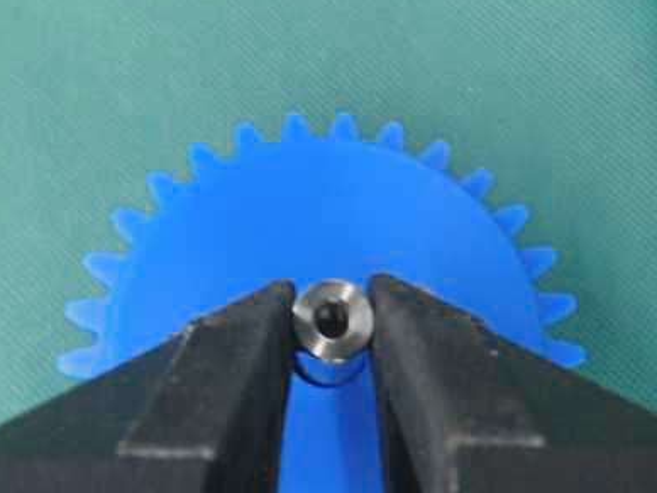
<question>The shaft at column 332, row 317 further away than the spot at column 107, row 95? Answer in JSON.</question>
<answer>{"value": false}</answer>
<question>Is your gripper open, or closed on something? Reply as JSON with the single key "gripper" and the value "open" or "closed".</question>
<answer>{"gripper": "closed"}</answer>
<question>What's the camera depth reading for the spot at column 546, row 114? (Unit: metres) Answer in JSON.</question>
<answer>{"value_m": 0.216}</answer>
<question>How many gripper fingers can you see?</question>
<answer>Two</answer>
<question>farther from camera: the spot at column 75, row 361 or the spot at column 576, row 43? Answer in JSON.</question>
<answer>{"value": "spot at column 576, row 43"}</answer>
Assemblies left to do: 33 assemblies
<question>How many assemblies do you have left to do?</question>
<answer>33 assemblies</answer>
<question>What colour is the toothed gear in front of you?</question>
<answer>Blue</answer>
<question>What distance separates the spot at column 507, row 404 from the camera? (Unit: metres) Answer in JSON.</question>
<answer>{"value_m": 0.097}</answer>
